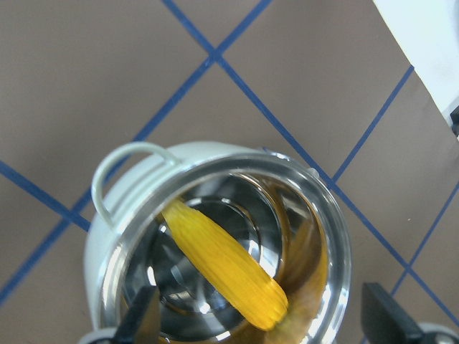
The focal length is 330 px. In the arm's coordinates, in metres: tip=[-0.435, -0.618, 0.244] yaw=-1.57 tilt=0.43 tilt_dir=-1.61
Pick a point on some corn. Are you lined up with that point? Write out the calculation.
Corn: at (219, 257)
Where the gripper would land: (171, 215)
Offset right in the image ≈ 0.041 m
Offset up in the image ≈ -0.042 m
Image right, in the arm's axes = (cos(yaw), sin(yaw)) = (cos(-1.57), sin(-1.57)) = (0.001, -1.000)
Image up, in the arm's axes = (-sin(yaw), cos(yaw)) = (1.000, 0.001)
Move = offset right · image right + offset up · image up = 0.041 · (0.001, -1.000) + (-0.042) · (1.000, 0.001) = (-0.042, -0.041) m
Target = tip + move = (-0.435, -0.618) + (-0.042, -0.041) = (-0.477, -0.659) m
Length of the move = √((-0.042)² + (-0.041)²) = 0.059 m
Lined up (within 0.02 m)? 0.059 ≥ 0.02, so no
